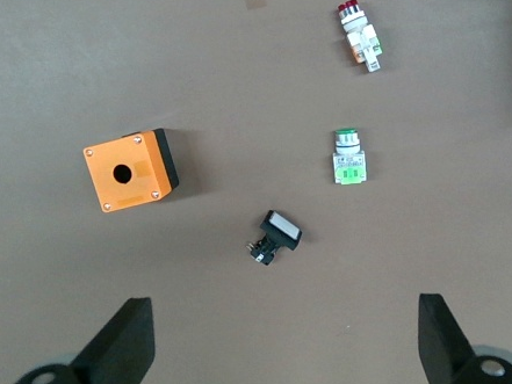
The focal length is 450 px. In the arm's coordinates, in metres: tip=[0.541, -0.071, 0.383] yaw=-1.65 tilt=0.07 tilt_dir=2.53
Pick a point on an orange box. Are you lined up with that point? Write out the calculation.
Orange box: pixel (131, 168)
Going straight down, the gripper lands at: (320, 139)
Gap right in the image ≈ -0.207 m
Gap up in the image ≈ -0.019 m
Image right, in the arm's axes = (cos(yaw), sin(yaw)) = (cos(-1.65), sin(-1.65)) = (-0.079, -0.997)
Image up, in the arm's axes = (-sin(yaw), cos(yaw)) = (0.997, -0.079)
Move = gap right * image right + gap up * image up = -0.207 * (-0.079, -0.997) + (-0.019) * (0.997, -0.079) = (-0.003, 0.208) m
Goal = tip + move = (0.541, -0.071) + (-0.003, 0.208) = (0.538, 0.137) m
Distance to move = sqrt((-0.003)^2 + 0.208^2) = 0.208 m
Lined up (within 0.02 m)? 0.208 >= 0.02, so no
